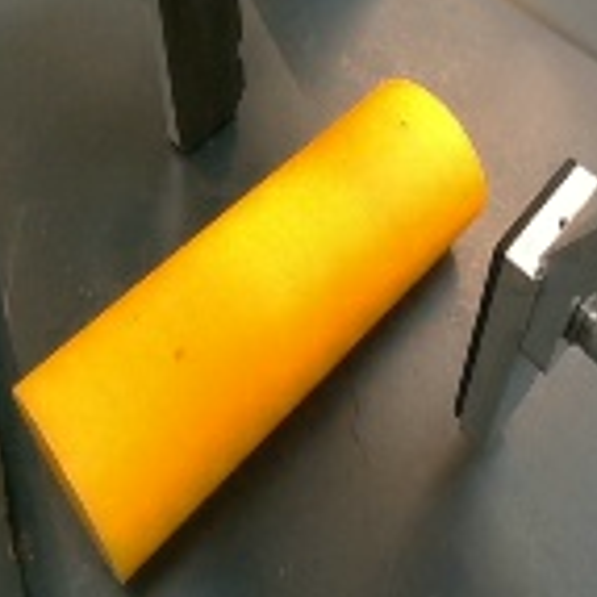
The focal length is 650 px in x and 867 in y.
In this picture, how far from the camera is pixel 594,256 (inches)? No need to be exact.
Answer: 4
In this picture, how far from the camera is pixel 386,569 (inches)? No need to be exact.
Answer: 5
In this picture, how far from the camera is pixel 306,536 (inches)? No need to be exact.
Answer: 5
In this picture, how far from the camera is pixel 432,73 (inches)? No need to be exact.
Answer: 8
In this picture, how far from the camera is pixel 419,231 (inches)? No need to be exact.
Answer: 5
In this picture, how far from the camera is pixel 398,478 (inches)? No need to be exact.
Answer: 5
